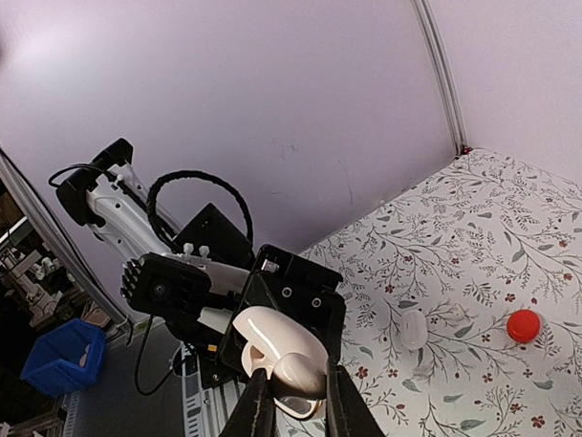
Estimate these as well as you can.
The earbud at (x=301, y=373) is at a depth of 92 mm.
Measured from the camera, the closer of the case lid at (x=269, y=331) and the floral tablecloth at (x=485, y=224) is the case lid.
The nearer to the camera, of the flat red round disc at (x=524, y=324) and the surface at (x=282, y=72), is the flat red round disc at (x=524, y=324).
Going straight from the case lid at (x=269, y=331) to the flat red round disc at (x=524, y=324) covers 402 mm.
